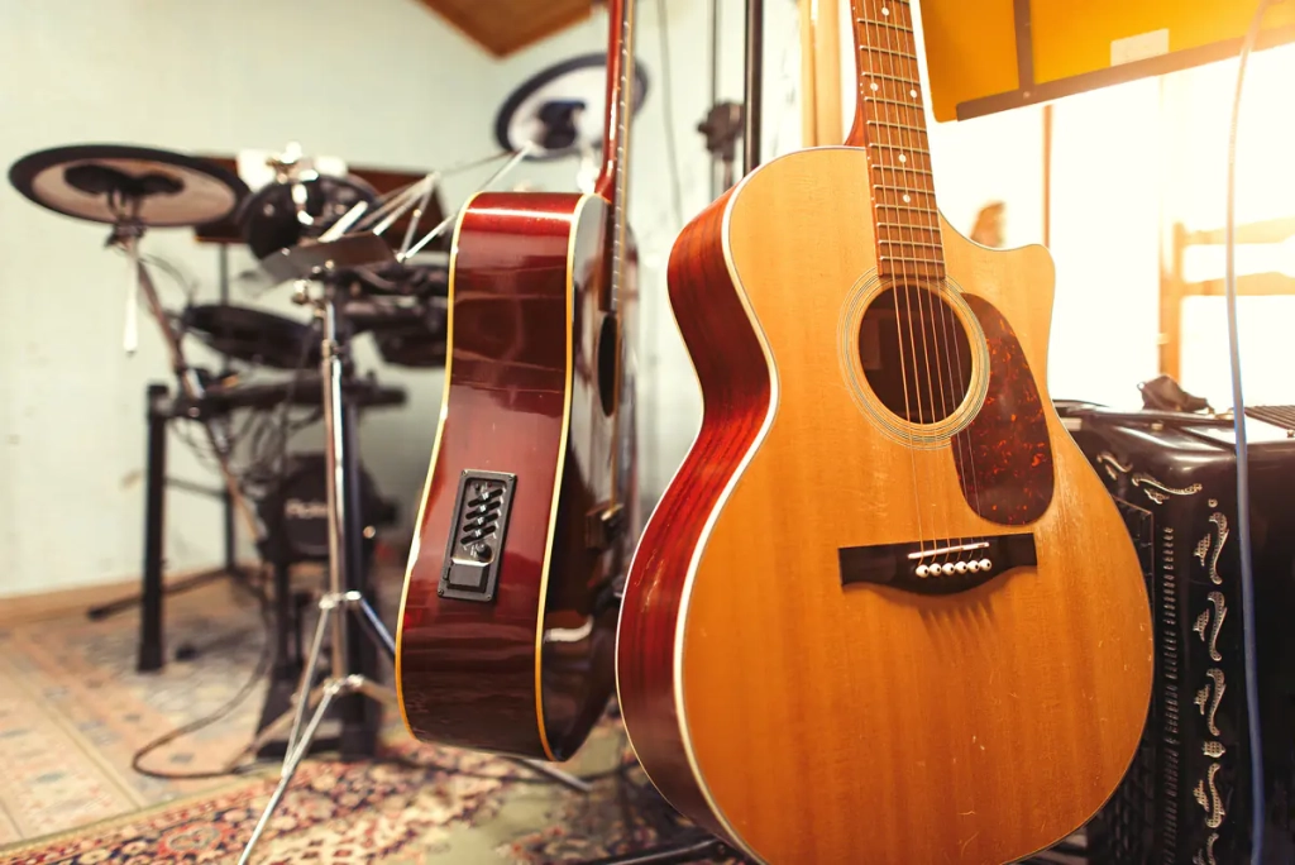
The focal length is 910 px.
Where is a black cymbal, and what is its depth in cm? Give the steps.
Position in the image: (128, 185)
Edges: (9, 175), (243, 196)
Span in pixels = √((243 − 9)² + (196 − 175)²) = 235 px
Actual span ≈ 28.2 cm
Depth = focal length × actual span / span in pixels = 910 × 28.2 / 235 = 109.2 cm
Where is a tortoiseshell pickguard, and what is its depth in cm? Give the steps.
Position in the image: (1007, 434)
Edges: (988, 302), (1009, 525)
Span in pixels = √((1009 − 988)² + (525 − 302)²) = 224 px
Actual span ≈ 17.6 cm
Depth = focal length × actual span / span in pixels = 910 × 17.6 / 224 = 71.5 cm
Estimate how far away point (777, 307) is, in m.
0.667
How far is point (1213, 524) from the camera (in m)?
0.718
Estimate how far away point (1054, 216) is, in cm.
112.9
